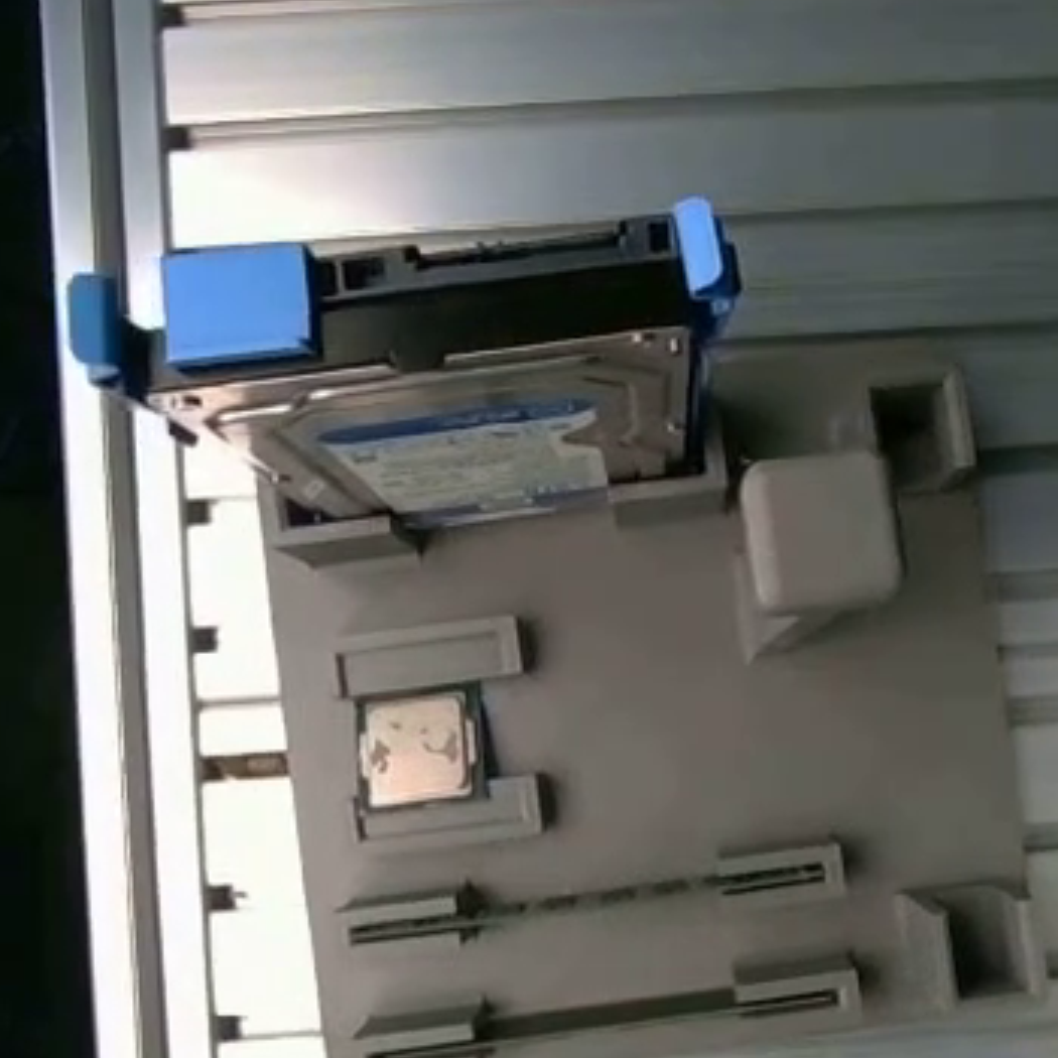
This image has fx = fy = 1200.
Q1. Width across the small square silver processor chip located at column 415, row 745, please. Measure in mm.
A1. 33 mm

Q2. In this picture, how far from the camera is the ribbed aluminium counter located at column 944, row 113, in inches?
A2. 15.0 in

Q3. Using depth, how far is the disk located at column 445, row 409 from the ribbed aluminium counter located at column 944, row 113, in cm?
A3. 22.7 cm

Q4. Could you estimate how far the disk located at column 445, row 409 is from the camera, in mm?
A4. 243 mm

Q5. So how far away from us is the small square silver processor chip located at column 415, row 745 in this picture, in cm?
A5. 35.3 cm

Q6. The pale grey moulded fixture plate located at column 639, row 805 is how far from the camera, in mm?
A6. 363 mm

